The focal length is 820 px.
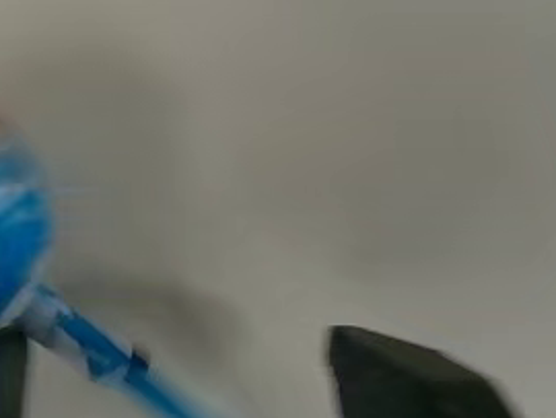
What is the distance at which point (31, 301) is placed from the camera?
9.5 cm

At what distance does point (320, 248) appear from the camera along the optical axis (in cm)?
10.8

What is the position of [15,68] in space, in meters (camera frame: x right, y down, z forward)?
(-0.033, -0.018, 0.100)

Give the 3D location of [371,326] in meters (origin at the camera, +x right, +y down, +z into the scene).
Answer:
(0.012, 0.015, 0.108)

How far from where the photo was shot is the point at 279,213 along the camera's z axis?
0.353 feet

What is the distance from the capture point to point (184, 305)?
10.4 centimetres

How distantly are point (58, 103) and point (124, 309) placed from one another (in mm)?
27

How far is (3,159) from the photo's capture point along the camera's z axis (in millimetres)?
87

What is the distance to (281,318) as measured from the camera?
0.106m

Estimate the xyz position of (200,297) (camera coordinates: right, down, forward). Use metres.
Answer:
(-0.010, 0.011, 0.105)

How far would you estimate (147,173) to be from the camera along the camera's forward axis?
0.104m

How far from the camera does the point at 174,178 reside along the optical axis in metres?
0.105

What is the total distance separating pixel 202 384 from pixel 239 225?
0.069 feet

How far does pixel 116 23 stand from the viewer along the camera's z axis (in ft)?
0.336
